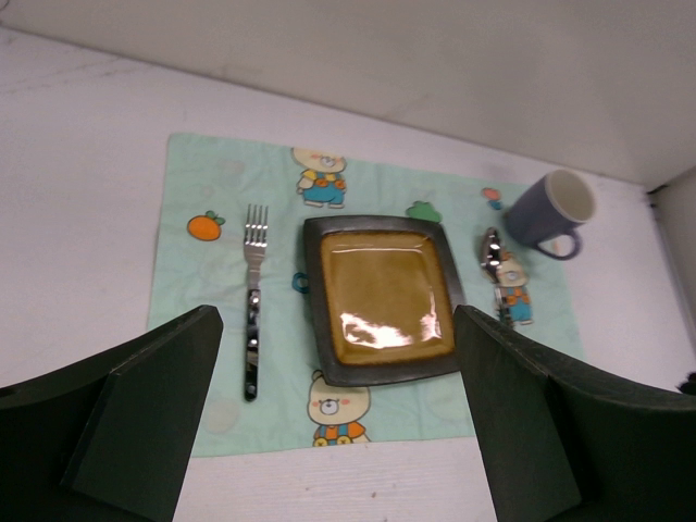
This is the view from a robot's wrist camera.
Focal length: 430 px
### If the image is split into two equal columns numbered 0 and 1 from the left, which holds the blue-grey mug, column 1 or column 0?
column 1

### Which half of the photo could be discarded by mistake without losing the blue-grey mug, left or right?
left

